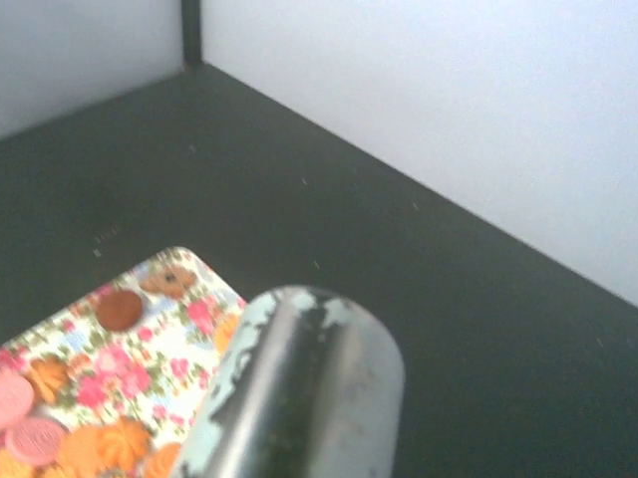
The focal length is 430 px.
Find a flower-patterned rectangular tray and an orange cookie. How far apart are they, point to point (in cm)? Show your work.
Flower-patterned rectangular tray: at (140, 370), depth ≈ 39.4 cm
Orange cookie: at (126, 437), depth ≈ 33.7 cm
Offset in the image plane ≈ 3.6 cm
Depth offset = 39.4 − 33.7 = 5.7 cm
Total distance = √(offset in the image plane² + depth offset²) = √(3.6² + 5.7²) = 6.7 cm
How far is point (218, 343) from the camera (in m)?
0.405
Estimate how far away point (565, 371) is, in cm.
43.1
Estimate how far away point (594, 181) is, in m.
0.482
